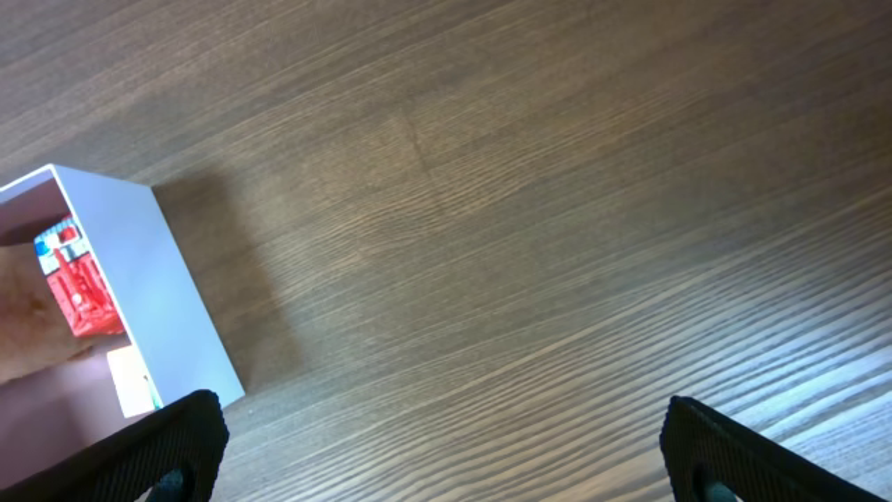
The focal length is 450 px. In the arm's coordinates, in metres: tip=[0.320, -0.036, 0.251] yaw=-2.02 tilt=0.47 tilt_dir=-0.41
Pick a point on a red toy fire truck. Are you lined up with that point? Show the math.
Red toy fire truck: at (70, 267)
Going straight down, the gripper lands at: (451, 306)
Gap right in the picture ≈ -0.256 m
Gap up in the picture ≈ 0.031 m
Picture right, in the arm's axes = (cos(yaw), sin(yaw)) = (cos(-2.02), sin(-2.02)) = (-0.434, -0.901)
Picture up, in the arm's axes = (-sin(yaw), cos(yaw)) = (0.901, -0.434)
Move = gap right * picture right + gap up * picture up = -0.256 * (-0.434, -0.901) + 0.031 * (0.901, -0.434) = (0.139, 0.217) m
Target = tip + move = (0.320, -0.036) + (0.139, 0.217) = (0.459, 0.181) m
Distance to move = sqrt(0.139^2 + 0.217^2) = 0.258 m
Lined up (within 0.02 m)? 0.258 >= 0.02, so no
